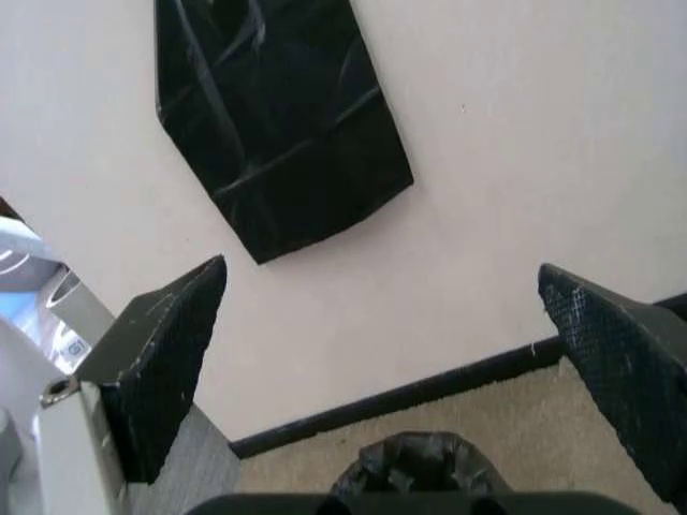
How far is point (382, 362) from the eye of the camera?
74.5 centimetres

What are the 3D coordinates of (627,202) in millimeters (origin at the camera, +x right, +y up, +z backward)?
(431, 62, -504)

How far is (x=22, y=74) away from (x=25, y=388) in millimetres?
919

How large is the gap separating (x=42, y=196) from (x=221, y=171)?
382 mm

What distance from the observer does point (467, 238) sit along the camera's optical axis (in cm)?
57.0

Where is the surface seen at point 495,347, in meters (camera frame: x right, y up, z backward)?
(0.315, -0.132, -0.683)

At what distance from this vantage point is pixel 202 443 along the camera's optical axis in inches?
44.41

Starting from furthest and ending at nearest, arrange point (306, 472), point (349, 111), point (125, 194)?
point (306, 472) → point (125, 194) → point (349, 111)

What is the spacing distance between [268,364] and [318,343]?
0.134 meters

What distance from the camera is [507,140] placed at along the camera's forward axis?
1.585ft

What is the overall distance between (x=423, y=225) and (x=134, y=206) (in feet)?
1.673

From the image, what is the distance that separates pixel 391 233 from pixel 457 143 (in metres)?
0.152

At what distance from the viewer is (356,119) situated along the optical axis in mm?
465

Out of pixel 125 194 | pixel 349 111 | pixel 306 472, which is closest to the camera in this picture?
pixel 349 111

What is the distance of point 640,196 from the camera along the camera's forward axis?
49.8 cm

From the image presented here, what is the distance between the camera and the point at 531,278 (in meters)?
0.590

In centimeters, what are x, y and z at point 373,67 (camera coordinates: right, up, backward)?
(4.6, 18.2, -43.9)

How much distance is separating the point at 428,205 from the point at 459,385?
1.149 ft

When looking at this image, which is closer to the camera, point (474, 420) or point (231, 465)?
point (474, 420)

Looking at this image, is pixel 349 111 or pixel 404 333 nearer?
pixel 349 111

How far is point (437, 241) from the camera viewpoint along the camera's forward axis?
58.1cm

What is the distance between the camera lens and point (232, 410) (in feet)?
2.962

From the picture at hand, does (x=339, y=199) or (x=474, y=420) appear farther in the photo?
(x=474, y=420)
